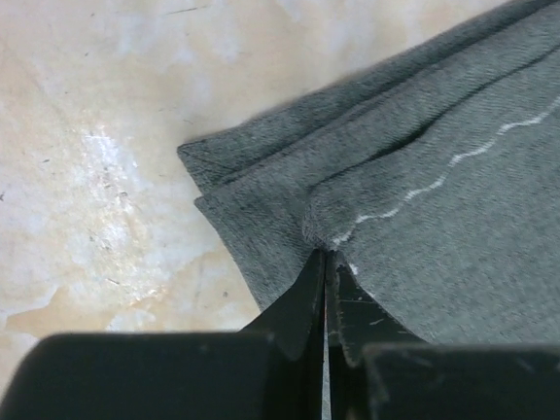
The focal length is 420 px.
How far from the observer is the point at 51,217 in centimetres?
17.0

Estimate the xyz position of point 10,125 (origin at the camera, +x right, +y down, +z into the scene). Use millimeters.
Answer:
(-94, -30, 158)

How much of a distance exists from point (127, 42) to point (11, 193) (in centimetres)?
7.2

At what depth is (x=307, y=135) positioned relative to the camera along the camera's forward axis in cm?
15.6

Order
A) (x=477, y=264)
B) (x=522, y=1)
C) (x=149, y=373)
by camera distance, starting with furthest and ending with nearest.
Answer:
(x=477, y=264), (x=522, y=1), (x=149, y=373)

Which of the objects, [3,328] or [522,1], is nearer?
[522,1]

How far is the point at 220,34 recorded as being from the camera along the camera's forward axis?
0.15 m

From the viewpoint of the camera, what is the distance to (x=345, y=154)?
0.16 metres

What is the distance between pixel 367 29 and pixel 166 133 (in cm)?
8.1

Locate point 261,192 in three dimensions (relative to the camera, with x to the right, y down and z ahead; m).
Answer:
(-0.007, -0.007, 0.161)

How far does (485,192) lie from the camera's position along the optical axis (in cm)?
16.2

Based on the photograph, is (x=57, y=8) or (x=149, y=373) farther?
(x=57, y=8)

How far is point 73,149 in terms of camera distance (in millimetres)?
161

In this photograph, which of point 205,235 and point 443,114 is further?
point 205,235

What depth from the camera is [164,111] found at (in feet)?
0.51

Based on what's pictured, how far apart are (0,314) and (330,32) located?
172 millimetres

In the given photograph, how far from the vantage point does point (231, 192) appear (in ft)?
0.53

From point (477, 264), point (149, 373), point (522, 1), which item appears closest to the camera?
point (149, 373)

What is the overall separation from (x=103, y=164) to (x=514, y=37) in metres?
0.16

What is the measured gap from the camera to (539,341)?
18.3cm

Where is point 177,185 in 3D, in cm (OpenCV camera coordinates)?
(-3.9, -0.9, 16.5)

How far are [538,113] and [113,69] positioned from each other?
15.7cm
